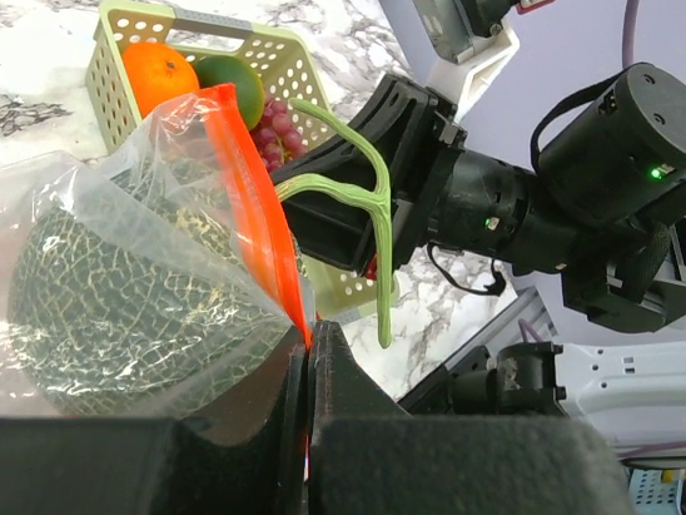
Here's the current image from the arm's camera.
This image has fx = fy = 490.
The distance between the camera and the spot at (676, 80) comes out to 0.24 m.
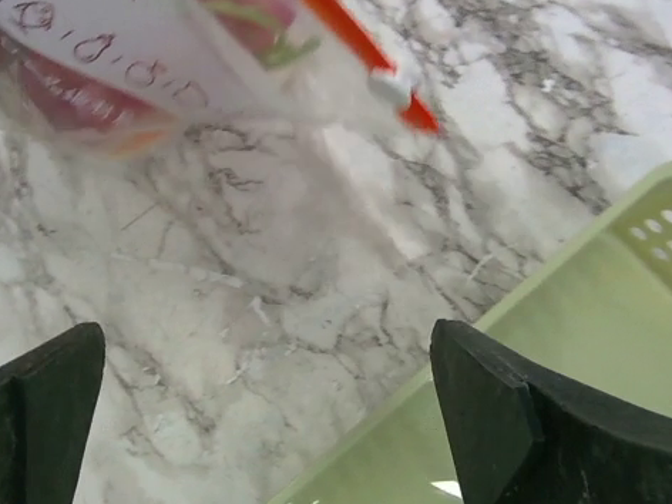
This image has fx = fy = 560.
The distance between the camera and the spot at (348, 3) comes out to 0.37 m.
